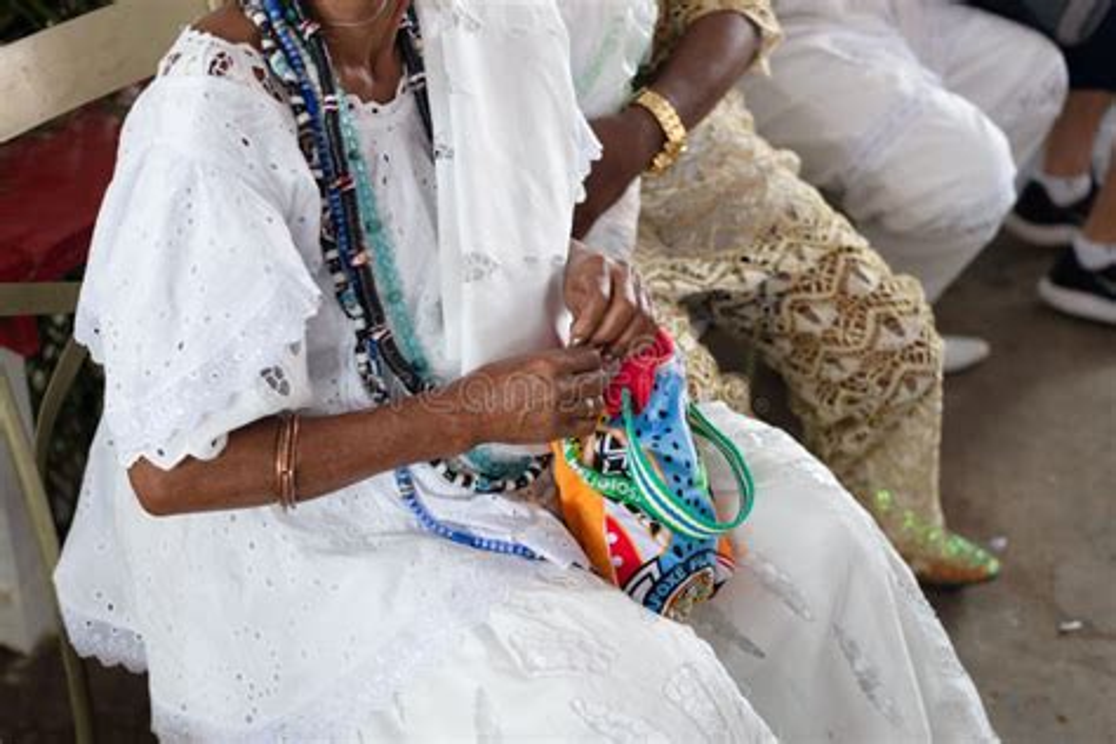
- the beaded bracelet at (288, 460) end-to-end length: 0.06 meters
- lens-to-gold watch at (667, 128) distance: 1.86 meters
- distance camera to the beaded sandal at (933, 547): 2.22 meters
